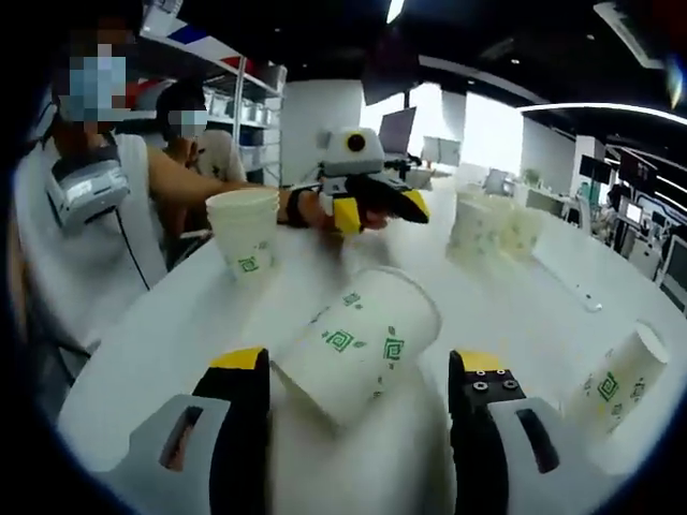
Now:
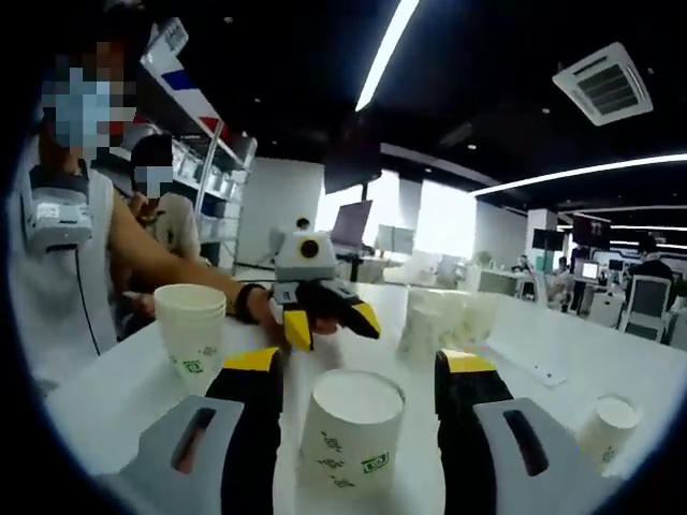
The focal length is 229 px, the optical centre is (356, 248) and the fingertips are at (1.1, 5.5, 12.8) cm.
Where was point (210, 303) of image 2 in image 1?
[263, 196]
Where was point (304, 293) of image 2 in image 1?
[353, 185]
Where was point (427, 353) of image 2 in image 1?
[476, 252]
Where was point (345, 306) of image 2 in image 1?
[394, 194]
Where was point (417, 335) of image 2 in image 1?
[466, 230]
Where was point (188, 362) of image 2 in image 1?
[243, 260]
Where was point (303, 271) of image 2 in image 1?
[351, 166]
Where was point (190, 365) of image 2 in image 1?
[245, 263]
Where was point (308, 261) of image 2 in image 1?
[355, 154]
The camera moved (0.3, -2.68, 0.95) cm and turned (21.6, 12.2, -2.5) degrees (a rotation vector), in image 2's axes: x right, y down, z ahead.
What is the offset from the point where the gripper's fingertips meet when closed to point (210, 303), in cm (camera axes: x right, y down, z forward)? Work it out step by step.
Match in image 1: (263, 196)
Lens distortion: too large to triangulate
Depth by eye ≈ 17.8 cm
Right of the camera ≈ -13.6 cm
Down from the camera ≈ 5.1 cm
From the fingertips = (right, down, depth) − fingertips = (-13.6, 5.1, 17.8) − (1.1, 5.5, 12.8) = (-14.7, -0.4, 5.0) cm
Between the fingers? no
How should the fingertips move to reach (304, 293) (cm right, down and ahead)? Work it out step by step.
Match in image 1: (353, 185)
Lens distortion: too large to triangulate
Depth by eye ≈ 27.0 cm
Right of the camera ≈ -6.3 cm
Down from the camera ≈ 5.4 cm
From the fingertips = (right, down, depth) − fingertips = (-6.3, 5.4, 27.0) − (1.1, 5.5, 12.8) = (-7.4, -0.1, 14.2) cm
Between the fingers? no
